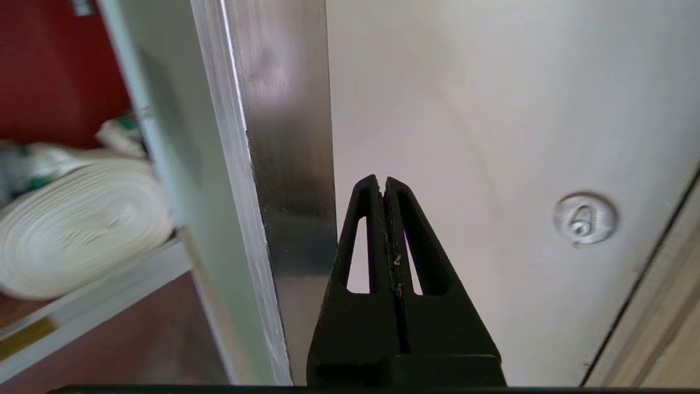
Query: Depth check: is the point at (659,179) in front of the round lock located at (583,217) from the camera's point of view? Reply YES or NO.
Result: YES
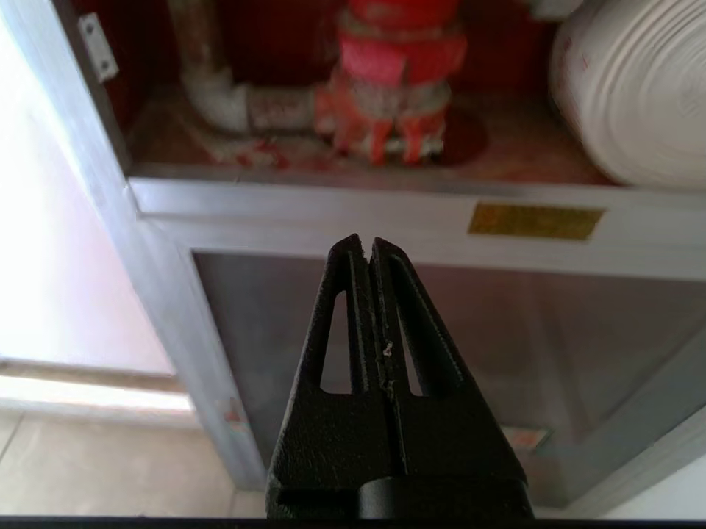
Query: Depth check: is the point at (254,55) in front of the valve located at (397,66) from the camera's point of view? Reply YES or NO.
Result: NO
